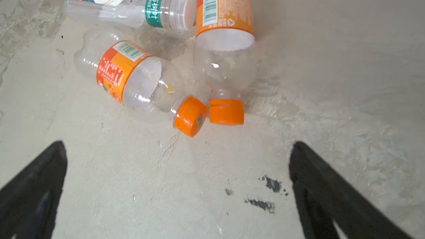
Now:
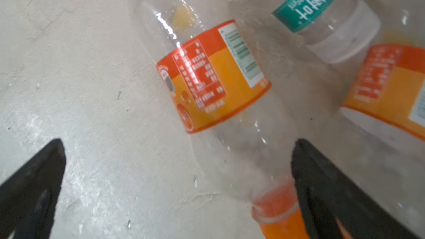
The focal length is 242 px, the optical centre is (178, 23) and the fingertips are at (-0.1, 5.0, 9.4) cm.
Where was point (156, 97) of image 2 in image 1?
[122, 112]
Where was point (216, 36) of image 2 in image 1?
[112, 50]
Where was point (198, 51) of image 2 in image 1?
[105, 61]
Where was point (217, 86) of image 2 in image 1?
[118, 70]
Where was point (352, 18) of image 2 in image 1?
[172, 2]
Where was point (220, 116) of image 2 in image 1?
[124, 82]
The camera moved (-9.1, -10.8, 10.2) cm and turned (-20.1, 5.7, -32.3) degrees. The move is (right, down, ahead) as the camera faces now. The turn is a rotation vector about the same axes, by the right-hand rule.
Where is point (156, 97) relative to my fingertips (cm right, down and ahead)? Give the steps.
In image 1: (122, 112)
Lens distortion: small
With the camera's turn undone = (122, 112) rotated by (20.1, -5.7, 32.3) degrees = (84, -20)
Disparity in y = -20 - 97 = -117 px
Pixels from centre = -20 - 23 = -43 px
Depth = (focal length · move down - pixels from centre · move ahead) / disparity = (242 · (-10.8) - (-43) · 10.2) / (-117) = (-2613.6 - (-438.6)) / (-117) = -2175 / (-117) = 18.6 cm
Right of the camera ≈ -1.7 cm
Down from the camera ≈ 5.3 cm
From the fingertips = (right, down, depth) - fingertips = (-1.7, 5.3, 18.6) - (-0.1, 5.0, 9.4) = (-1.6, 0.3, 9.2) cm
Is that point where the fingertips would close? no
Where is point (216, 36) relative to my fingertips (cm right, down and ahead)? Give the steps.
In image 1: (112, 50)
Lens distortion: small
With the camera's turn undone = (112, 50) rotated by (20.1, -5.7, 32.3) degrees = (102, -83)
Disparity in y = -83 - 36 = -119 px
Pixels from centre = -83 - 23 = -106 px
Depth = (focal length · move down - pixels from centre · move ahead) / disparity = (242 · (-10.8) - (-106) · 10.2) / (-119) = (-2613.6 - (-1081.2)) / (-119) = -1532.4 / (-119) = 12.9 cm
Right of the camera = (x - centre x) · depth / focal length = (216 - 178) · 12.9 / 242 = 2.0 cm
Down from the camera = (y - centre y) · depth / focal length = (36 - 23) · 12.9 / 242 = 0.7 cm
From the fingertips = (right, down, depth) - fingertips = (2.0, 0.7, 12.9) - (-0.1, 5.0, 9.4) = (2.1, -4.3, 3.5) cm
Is that point where the fingertips would close? no
